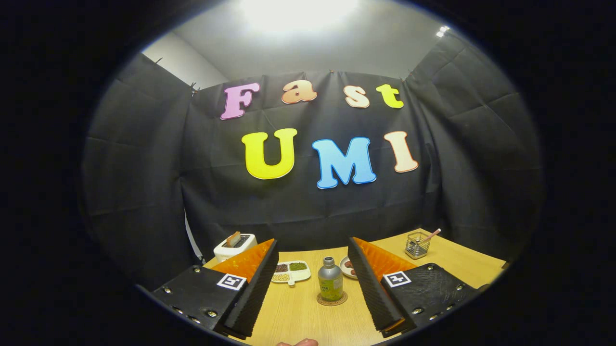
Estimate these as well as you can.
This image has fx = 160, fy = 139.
I need the actual distance from the point at <205, 225> to the point at <367, 203>, not the on-screen one. (Unit: meters) Answer in JSON.
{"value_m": 0.918}
Which is further off, the point at <214, 159> or the point at <309, 94>? Answer in JSON.
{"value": "point at <309, 94>"}
How far is the point at <299, 127> away from the point at <348, 148>? (Unit: meters) Answer in JSON.
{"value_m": 0.306}
